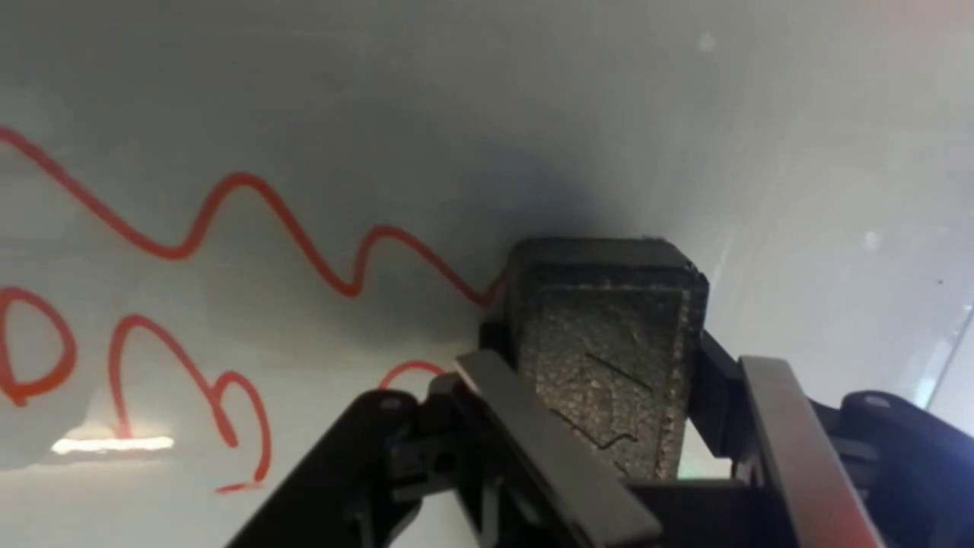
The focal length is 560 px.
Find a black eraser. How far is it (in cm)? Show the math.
Pixel: (609, 320)
Opposite edges: (509, 342), (693, 364)
Apparent size = √((693 − 509)² + (364 − 342)²) = 185 px
Real size ≈ 4.7 cm
Distance = focal length × real size ÷ apparent size = 560 × 4.7 ÷ 185 = 14.2 cm
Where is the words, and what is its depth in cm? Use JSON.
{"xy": [350, 289], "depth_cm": 14.5}
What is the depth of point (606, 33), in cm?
15.3
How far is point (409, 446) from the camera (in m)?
0.106
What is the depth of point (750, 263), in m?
0.204
